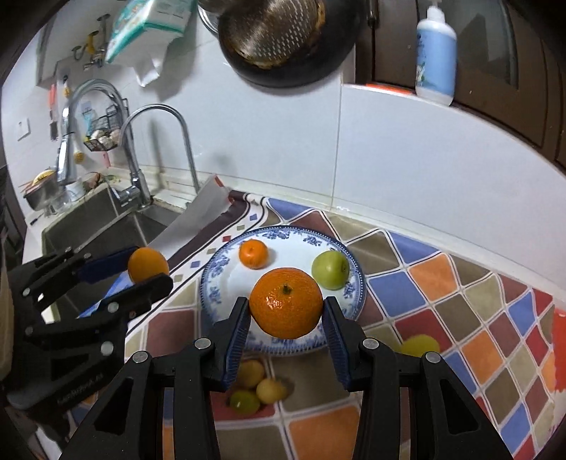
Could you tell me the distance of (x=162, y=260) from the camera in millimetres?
136

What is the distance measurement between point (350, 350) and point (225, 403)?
0.567ft

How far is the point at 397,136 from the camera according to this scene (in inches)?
9.58

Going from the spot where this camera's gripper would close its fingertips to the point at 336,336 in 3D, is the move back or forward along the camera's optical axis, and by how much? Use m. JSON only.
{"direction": "back", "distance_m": 0.043}

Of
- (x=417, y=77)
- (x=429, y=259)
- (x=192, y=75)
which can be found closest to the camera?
(x=417, y=77)

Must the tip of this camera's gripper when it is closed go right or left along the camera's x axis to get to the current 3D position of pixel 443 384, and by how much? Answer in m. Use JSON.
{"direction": "right", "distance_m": 0.055}

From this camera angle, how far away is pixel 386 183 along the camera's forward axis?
293mm

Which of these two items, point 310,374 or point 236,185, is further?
point 236,185

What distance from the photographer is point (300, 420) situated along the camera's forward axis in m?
0.16

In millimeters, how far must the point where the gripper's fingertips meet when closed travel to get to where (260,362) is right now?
122

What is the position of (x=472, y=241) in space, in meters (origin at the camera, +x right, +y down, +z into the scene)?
(0.302, -0.003, 0.259)

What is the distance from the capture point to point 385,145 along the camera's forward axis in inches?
10.26

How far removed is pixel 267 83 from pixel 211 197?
0.23 metres

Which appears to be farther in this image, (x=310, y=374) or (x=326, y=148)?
(x=326, y=148)

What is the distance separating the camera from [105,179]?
723mm

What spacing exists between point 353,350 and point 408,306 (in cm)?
23.1

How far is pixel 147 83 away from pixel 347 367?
0.58 meters

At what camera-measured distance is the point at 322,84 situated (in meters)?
0.25

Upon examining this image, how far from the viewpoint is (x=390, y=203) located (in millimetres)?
309

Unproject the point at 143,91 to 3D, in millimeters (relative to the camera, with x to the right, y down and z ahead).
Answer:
(-395, -421, 395)

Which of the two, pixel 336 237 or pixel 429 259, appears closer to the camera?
pixel 429 259

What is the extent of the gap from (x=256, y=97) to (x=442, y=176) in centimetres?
31.4

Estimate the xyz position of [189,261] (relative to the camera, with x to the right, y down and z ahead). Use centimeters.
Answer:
(-15.6, 2.9, 32.6)

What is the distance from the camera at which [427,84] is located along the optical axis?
0.602 feet

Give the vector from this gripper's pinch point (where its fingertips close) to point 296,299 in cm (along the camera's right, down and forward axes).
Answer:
(0.4, -0.9, -2.4)

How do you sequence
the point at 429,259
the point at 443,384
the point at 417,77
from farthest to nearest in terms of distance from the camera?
the point at 429,259 > the point at 417,77 > the point at 443,384

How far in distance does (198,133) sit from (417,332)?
536 mm
